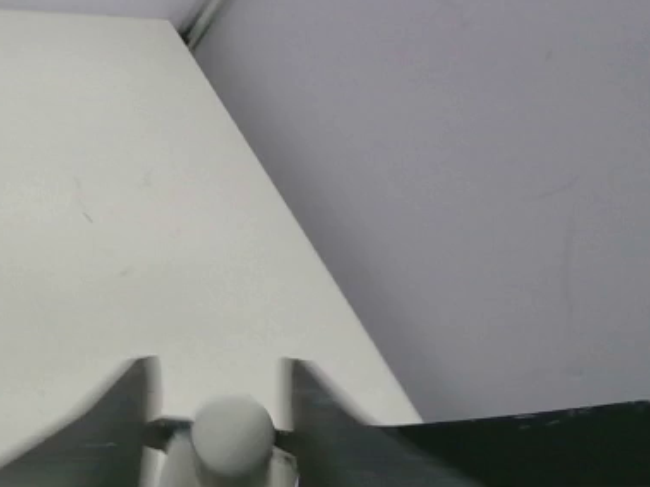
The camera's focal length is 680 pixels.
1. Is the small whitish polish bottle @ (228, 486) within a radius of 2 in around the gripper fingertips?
yes
